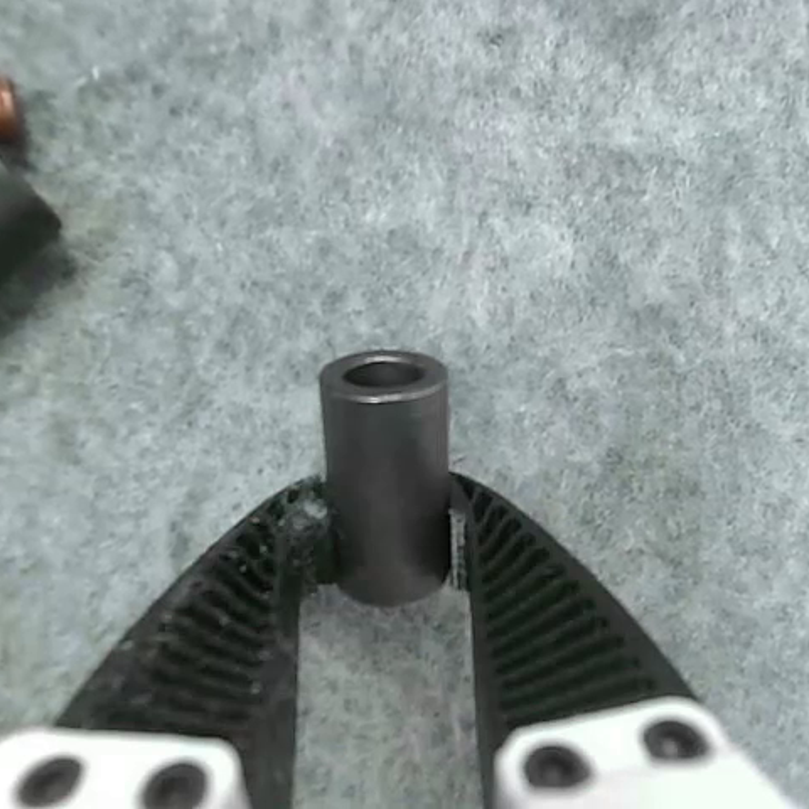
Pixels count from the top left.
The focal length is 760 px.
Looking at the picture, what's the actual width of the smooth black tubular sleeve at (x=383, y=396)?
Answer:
1.8 centimetres
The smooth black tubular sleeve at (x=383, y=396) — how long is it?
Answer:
3.9 centimetres
